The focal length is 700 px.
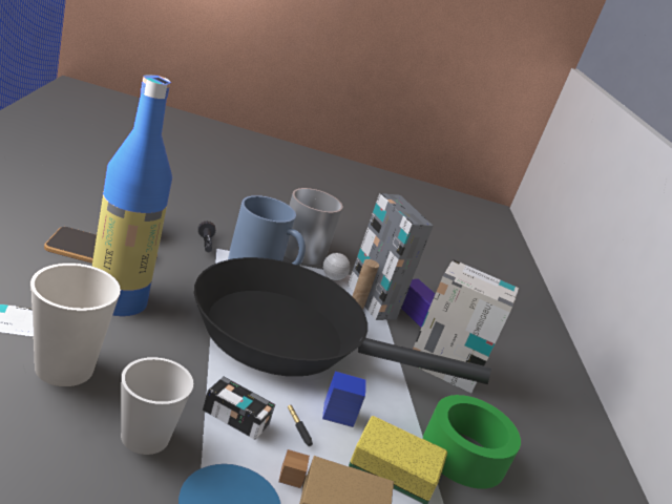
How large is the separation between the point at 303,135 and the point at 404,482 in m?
1.062

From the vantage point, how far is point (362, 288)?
1063 mm

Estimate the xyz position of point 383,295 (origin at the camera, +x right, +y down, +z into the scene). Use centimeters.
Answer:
(7.1, 6.5, 105.0)

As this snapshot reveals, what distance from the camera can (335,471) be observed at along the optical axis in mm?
717

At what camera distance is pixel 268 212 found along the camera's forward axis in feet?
3.656

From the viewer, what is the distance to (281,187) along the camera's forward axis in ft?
4.656

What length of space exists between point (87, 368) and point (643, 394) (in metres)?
0.716

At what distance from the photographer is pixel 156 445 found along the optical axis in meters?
0.707

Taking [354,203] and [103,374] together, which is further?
[354,203]

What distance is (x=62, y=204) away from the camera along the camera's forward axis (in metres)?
1.104

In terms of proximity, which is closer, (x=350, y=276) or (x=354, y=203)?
(x=350, y=276)

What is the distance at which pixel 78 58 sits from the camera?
1.608 m

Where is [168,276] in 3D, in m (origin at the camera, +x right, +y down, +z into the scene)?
(-0.240, 0.035, 1.010)

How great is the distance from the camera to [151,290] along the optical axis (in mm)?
967

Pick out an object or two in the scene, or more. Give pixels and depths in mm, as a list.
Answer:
- block (294, 468): 718 mm
- mug (265, 232): 1041 mm
- box (392, 252): 1034 mm

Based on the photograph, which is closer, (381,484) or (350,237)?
(381,484)

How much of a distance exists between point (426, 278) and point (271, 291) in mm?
326

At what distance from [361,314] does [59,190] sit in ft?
1.774
